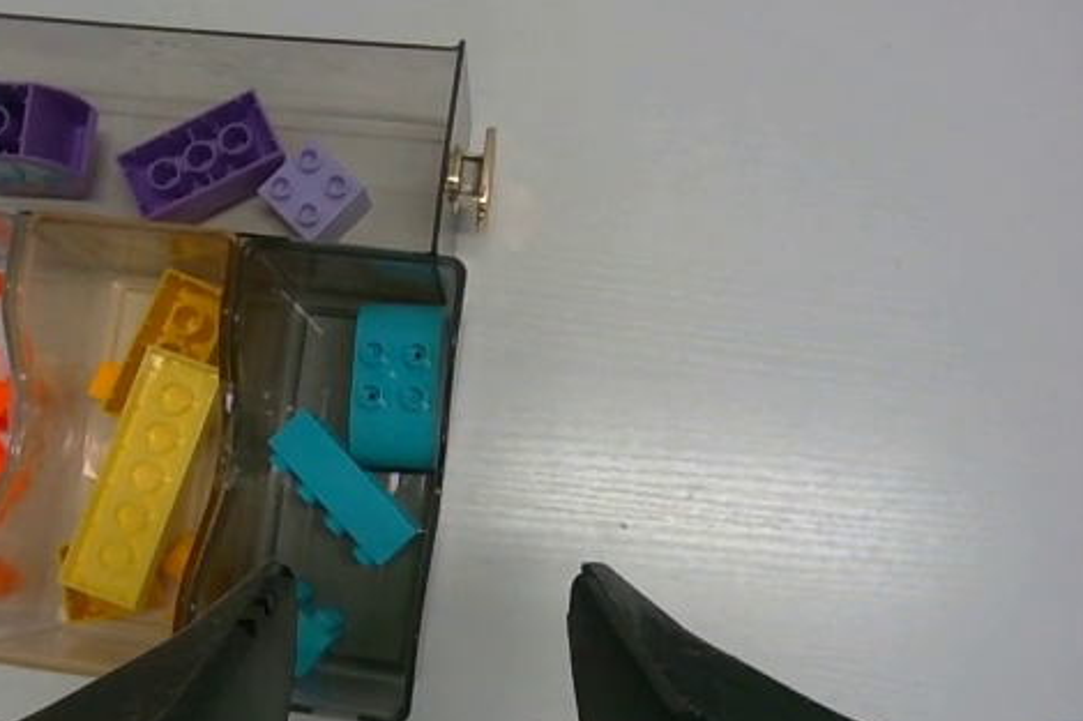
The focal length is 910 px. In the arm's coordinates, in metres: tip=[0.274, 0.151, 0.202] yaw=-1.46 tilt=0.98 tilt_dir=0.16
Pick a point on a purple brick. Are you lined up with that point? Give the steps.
Purple brick: at (208, 164)
Where the gripper would land, going straight down: (481, 571)
Gap right in the image ≈ -0.106 m
Gap up in the image ≈ 0.164 m
Image right, in the arm's axes = (cos(yaw), sin(yaw)) = (cos(-1.46), sin(-1.46)) = (0.111, -0.994)
Image up, in the arm's axes = (-sin(yaw), cos(yaw)) = (0.994, 0.111)
Move = gap right · image right + gap up · image up = -0.106 · (0.111, -0.994) + 0.164 · (0.994, 0.111) = (0.151, 0.124) m
Target = tip + move = (0.274, 0.151) + (0.151, 0.124) = (0.425, 0.275) m
Length of the move = √(0.151² + 0.124²) = 0.195 m
Lined up (within 0.02 m)? 0.195 ≥ 0.02, so no
